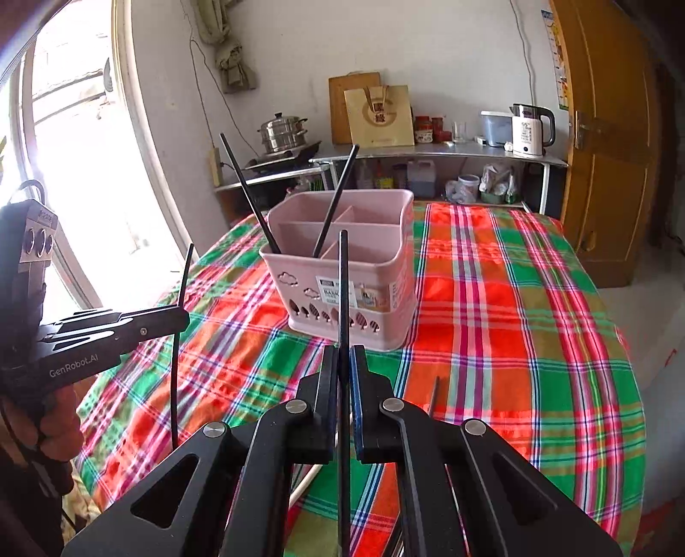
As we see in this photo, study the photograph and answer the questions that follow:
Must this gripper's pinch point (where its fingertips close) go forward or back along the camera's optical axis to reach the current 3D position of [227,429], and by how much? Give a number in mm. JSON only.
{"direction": "back", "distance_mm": 63}

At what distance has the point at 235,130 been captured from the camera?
1389 millimetres

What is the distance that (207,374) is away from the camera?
0.933 feet

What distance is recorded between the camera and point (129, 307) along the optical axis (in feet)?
5.994

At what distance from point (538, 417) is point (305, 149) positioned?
1.409 meters

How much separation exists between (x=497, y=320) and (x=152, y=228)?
5.520 ft

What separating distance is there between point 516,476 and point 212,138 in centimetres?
171.6

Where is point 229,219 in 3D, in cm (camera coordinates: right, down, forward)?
(-69.7, -42.7, 151.3)

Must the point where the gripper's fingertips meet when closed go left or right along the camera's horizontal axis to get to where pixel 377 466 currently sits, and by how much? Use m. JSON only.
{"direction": "right", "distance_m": 0.029}

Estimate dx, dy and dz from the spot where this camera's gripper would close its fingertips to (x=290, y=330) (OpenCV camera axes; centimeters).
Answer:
(-6.4, 1.7, 19.4)

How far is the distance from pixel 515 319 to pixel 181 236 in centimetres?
154.8

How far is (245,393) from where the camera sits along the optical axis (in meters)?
0.258

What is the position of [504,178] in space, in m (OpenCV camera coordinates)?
(0.902, -0.599, 1.151)

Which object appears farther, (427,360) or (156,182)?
(156,182)

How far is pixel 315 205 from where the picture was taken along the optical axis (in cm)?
30.6

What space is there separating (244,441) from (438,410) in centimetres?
19.2

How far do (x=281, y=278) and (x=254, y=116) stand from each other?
1.731 metres

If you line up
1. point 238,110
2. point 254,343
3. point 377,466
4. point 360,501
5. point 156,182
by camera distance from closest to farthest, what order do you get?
point 360,501, point 377,466, point 254,343, point 156,182, point 238,110

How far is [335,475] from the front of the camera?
17.8 cm

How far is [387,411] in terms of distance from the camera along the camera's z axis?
7.6 cm

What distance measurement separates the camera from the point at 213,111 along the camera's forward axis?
1.183 m

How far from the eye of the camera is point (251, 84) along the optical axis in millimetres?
1290

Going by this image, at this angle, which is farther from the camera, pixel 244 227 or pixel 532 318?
pixel 244 227

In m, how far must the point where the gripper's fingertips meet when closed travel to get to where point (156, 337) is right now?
0.121

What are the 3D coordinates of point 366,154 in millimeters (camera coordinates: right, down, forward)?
(115, -592, 1065)

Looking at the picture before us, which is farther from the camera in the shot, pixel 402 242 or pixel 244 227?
pixel 244 227

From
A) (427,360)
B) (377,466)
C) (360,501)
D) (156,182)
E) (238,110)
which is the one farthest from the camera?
(238,110)
